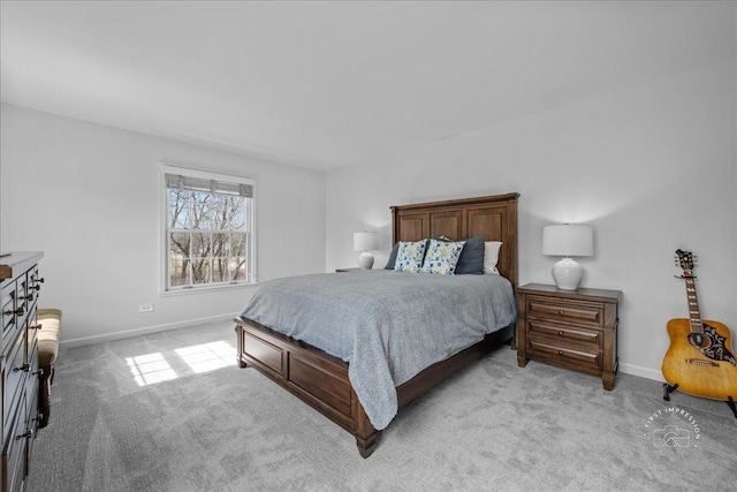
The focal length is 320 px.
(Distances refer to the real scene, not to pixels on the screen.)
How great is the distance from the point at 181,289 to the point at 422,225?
3225 millimetres

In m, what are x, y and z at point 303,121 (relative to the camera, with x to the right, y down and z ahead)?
(-0.71, -1.36, 3.46)

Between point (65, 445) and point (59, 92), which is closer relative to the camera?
point (65, 445)

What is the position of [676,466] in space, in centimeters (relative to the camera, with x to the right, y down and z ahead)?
(155, 111, 159)

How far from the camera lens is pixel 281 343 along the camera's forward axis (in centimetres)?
229

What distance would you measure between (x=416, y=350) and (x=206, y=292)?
3407 mm

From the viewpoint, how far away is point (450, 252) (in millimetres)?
3330

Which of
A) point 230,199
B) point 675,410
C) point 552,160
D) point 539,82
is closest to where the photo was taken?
point 675,410

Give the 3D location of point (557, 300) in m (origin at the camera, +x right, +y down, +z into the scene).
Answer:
(1.58, 0.45, 2.64)

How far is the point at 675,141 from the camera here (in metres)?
2.54

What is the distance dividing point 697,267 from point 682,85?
144 cm

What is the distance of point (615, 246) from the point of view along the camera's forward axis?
281 cm

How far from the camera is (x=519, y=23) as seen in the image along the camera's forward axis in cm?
194

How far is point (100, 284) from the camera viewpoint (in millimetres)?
3514

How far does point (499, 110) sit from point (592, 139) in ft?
2.89

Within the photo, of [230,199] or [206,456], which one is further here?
[230,199]

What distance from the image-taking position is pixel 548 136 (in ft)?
10.4

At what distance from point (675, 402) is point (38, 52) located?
507 cm

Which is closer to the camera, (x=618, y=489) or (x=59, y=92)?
(x=618, y=489)

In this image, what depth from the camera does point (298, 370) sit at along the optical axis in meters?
2.19

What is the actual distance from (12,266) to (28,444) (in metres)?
1.00

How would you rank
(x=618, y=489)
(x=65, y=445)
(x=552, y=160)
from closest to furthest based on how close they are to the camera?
(x=618, y=489)
(x=65, y=445)
(x=552, y=160)

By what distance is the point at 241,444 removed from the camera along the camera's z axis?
5.82 ft
